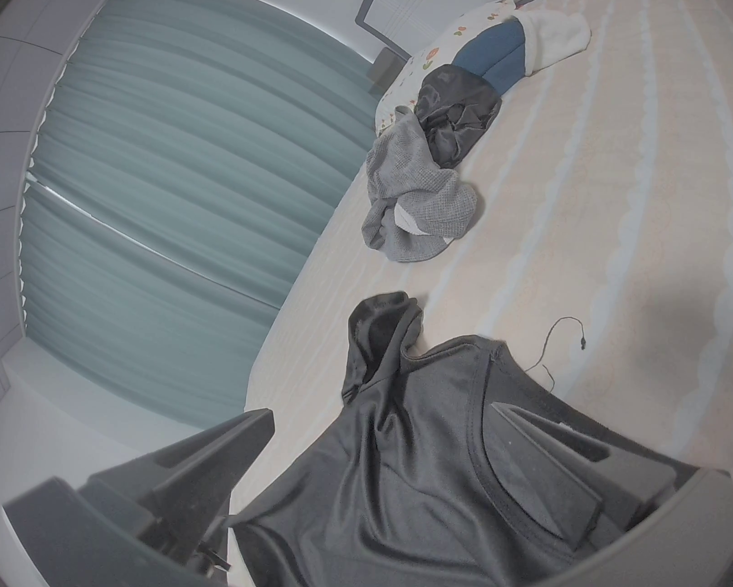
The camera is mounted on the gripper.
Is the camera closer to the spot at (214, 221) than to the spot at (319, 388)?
no
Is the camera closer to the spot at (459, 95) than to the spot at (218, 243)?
yes
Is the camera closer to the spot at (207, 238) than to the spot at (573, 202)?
no
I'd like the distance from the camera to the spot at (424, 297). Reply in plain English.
Looks like 0.264 m.
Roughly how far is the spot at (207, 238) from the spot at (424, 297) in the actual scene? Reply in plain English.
~1.515 m
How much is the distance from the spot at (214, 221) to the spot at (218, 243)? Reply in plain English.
I'd say 0.138 m.
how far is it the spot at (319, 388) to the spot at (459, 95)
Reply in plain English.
That's roughly 0.526 m.
